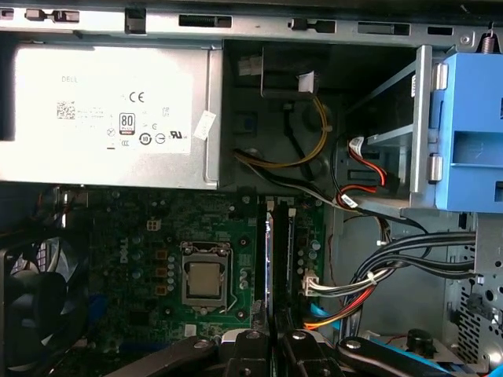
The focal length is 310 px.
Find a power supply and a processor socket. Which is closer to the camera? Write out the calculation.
Power supply: at (111, 110), depth ≈ 16.9 cm
Processor socket: at (206, 283), depth ≈ 31.1 cm
Comparison: 16.9 < 31.1
Closer: power supply
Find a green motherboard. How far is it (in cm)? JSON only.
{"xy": [134, 251], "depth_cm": 31.5}
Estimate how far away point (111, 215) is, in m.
0.32
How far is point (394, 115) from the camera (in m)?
0.20
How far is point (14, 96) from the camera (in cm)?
16.9
